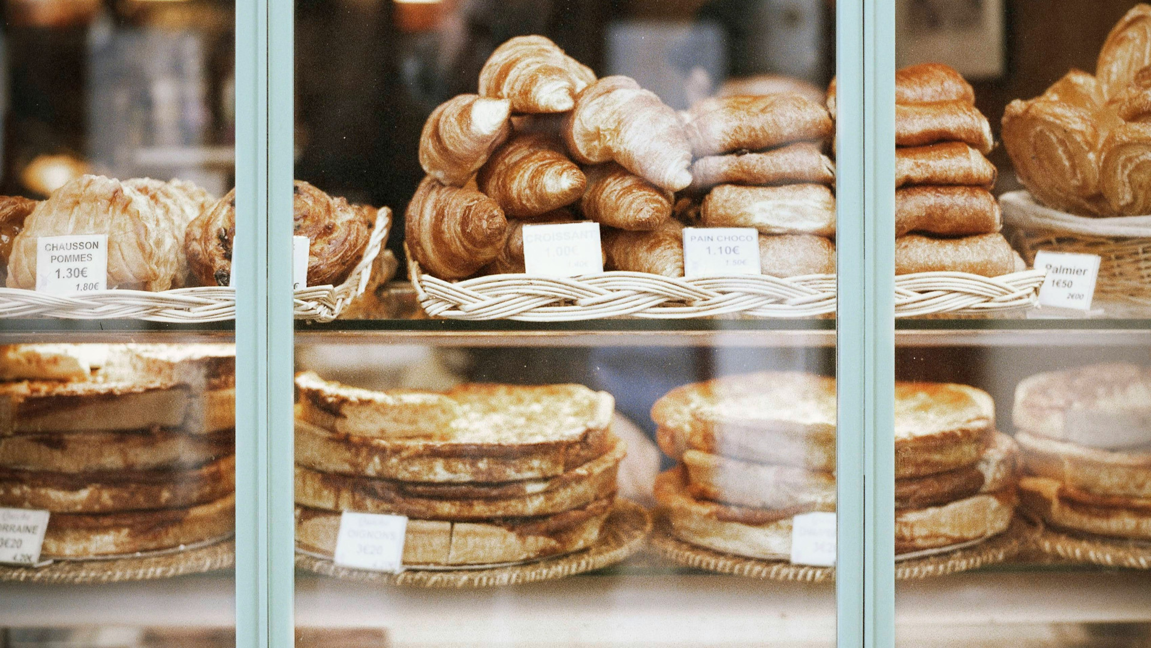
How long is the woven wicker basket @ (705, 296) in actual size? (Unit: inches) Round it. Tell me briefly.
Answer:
I'd put the woven wicker basket @ (705, 296) at 20 inches.
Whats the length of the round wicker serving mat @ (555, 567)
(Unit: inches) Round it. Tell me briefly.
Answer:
It's about 12 inches long.
